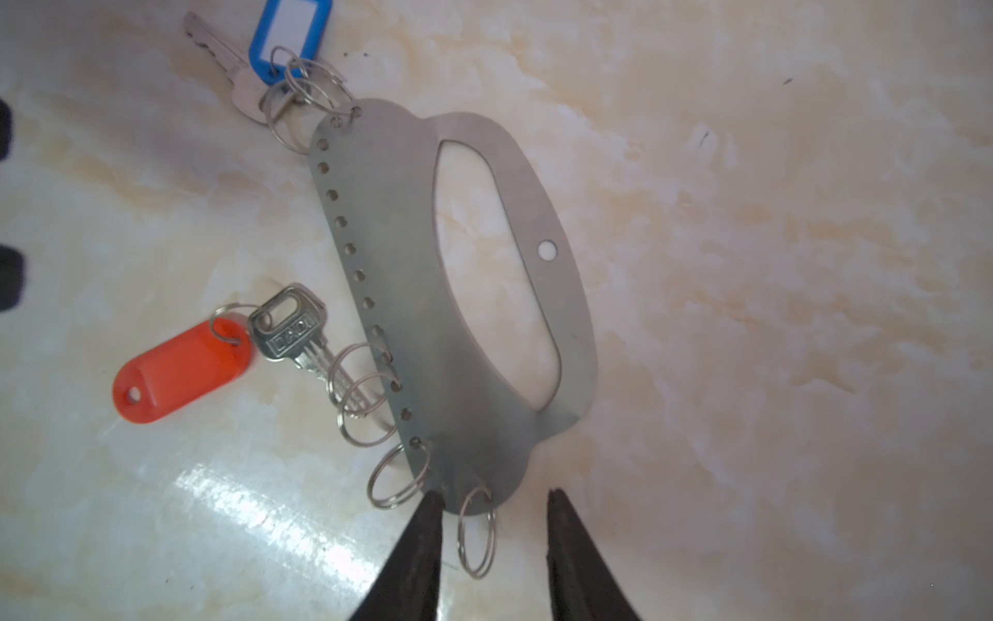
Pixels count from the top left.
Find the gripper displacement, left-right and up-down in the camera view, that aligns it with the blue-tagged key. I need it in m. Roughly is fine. left: 0.08, then up: 0.12
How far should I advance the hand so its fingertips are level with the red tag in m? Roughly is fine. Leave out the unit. 0.04
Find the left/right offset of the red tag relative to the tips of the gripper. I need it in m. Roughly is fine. left: 0.10
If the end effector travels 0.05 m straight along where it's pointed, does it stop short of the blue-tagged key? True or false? True
